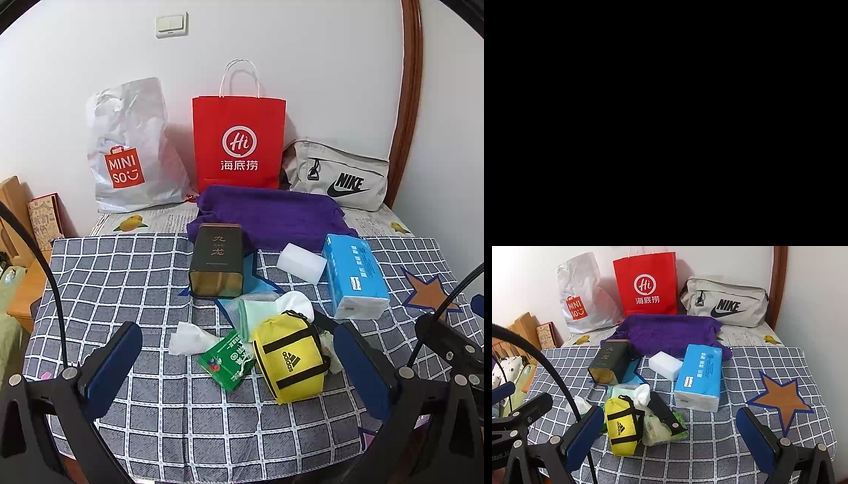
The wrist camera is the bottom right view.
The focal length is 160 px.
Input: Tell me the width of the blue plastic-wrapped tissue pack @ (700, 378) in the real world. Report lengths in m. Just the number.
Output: 0.087
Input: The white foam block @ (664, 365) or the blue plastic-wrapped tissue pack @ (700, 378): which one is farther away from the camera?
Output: white foam block
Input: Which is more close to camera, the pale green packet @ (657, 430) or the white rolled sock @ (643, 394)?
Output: pale green packet
